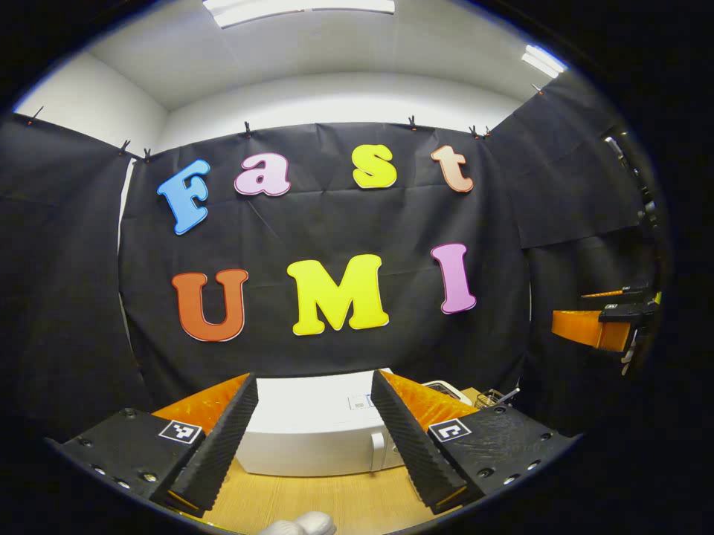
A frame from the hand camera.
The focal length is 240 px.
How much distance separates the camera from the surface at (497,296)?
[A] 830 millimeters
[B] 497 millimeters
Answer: [A] 830 millimeters
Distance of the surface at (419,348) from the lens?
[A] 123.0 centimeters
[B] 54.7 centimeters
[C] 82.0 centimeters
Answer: [C] 82.0 centimeters
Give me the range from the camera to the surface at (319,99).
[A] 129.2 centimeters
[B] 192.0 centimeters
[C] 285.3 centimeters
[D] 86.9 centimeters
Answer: [D] 86.9 centimeters
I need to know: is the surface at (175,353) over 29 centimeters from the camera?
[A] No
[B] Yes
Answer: [B] Yes
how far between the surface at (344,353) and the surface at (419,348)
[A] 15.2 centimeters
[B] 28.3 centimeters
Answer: [B] 28.3 centimeters
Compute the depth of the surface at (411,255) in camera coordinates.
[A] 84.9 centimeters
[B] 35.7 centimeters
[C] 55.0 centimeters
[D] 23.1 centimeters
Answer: [A] 84.9 centimeters
